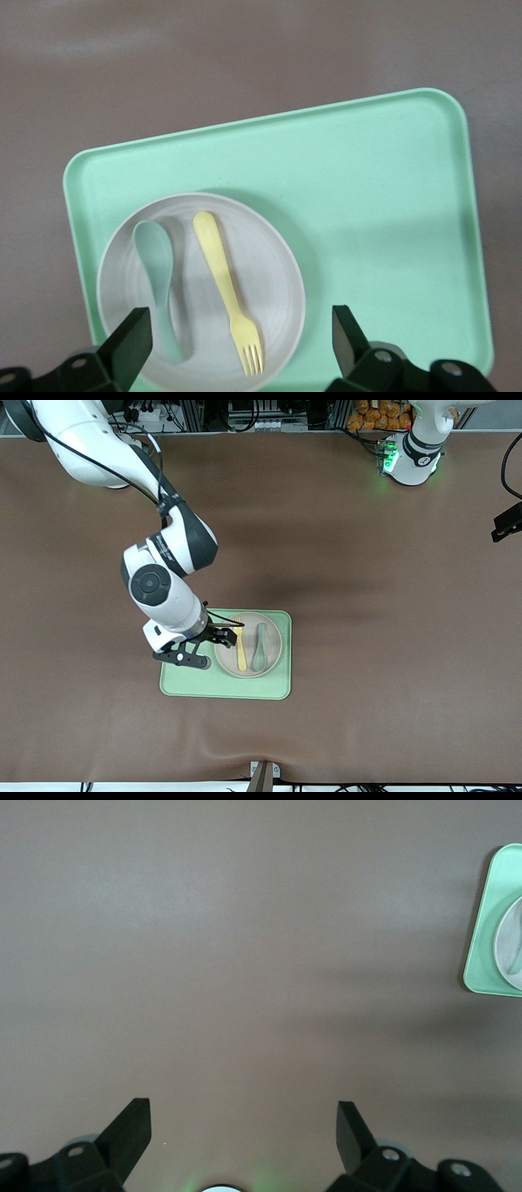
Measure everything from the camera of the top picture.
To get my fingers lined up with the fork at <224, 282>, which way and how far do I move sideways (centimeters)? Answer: left by 2.4 cm
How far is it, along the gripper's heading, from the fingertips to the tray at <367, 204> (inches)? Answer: 5.0 in
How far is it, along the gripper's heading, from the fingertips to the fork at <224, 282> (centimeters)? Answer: 13.2 cm
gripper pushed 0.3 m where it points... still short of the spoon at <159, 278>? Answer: no
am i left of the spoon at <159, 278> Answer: no
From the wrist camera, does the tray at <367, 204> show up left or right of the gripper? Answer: right
